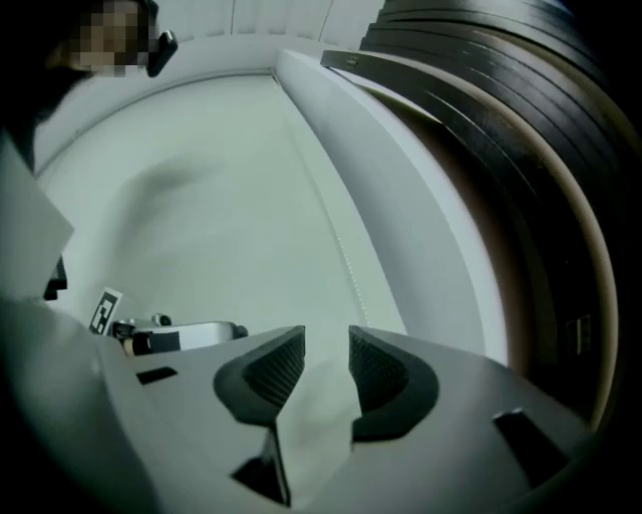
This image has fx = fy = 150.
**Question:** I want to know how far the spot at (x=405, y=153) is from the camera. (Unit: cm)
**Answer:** around 20.1 centimeters

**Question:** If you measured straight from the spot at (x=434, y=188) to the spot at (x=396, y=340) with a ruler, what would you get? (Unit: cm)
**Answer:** around 21.8 centimeters

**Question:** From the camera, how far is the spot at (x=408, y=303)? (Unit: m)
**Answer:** around 0.264 meters

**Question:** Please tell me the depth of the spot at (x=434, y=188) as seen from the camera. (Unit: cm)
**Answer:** around 18.1 centimeters

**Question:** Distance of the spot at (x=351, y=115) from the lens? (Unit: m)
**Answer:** around 0.277 meters

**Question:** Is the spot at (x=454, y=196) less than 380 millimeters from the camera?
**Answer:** yes

